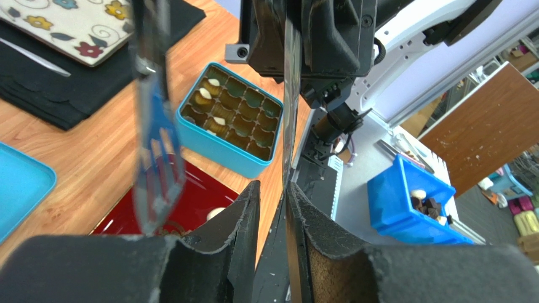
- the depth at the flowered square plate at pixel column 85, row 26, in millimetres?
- 479mm
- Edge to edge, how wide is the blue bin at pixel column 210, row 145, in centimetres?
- 18.4cm
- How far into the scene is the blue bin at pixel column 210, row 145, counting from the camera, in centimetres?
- 46.3cm
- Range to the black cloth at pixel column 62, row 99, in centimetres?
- 39.4cm
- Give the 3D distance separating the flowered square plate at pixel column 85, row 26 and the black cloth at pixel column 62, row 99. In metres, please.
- 0.171m
